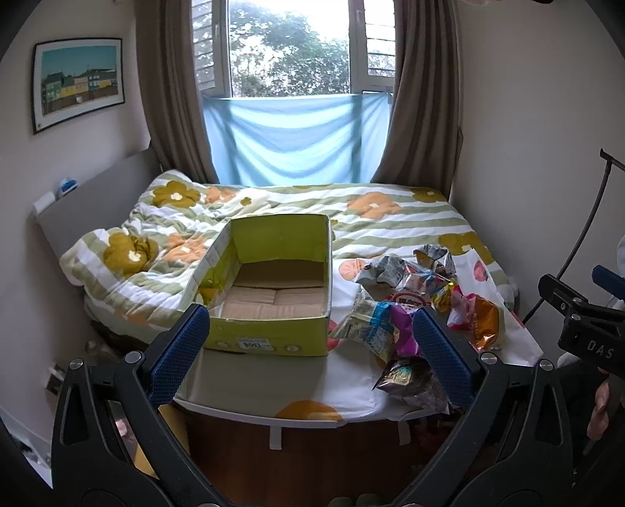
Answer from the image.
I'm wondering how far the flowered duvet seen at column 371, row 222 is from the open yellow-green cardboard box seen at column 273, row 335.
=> Just about 0.942m.
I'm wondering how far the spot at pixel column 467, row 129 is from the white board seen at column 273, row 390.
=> Just about 1.635m.
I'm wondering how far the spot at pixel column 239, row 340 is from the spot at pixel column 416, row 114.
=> Just about 1.545m.
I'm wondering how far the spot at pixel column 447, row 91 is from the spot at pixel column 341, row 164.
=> Just about 0.891m.
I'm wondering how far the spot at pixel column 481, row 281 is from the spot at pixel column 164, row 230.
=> Just about 1.289m.
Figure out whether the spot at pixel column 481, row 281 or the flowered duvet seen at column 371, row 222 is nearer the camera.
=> I'd say the spot at pixel column 481, row 281.
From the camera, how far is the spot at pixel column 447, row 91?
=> 1.076m.
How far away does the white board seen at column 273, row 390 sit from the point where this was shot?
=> The white board seen at column 273, row 390 sits about 0.342m away.
